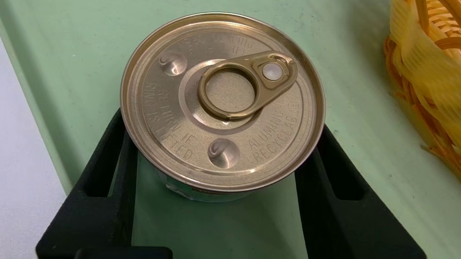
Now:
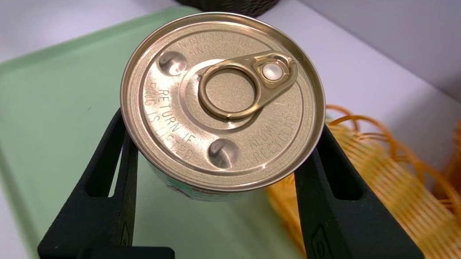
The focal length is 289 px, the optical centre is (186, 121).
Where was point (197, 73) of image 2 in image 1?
moved
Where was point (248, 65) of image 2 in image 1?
moved
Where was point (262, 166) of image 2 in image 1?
moved
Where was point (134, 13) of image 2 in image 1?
out of view
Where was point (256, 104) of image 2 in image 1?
moved
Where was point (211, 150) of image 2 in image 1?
moved
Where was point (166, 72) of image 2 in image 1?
moved
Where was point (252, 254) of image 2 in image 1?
[349, 126]
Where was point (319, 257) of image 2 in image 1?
on the gripper
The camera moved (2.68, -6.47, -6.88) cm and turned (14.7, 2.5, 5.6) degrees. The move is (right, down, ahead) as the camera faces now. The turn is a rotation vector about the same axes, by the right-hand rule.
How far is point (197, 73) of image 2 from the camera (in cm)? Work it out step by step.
Same point in image 1: it moved, so can't triangulate
Estimated depth ~ 9.9 cm
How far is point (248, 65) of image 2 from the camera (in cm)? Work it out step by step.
Same point in image 1: it moved, so can't triangulate
Estimated depth ~ 9.8 cm
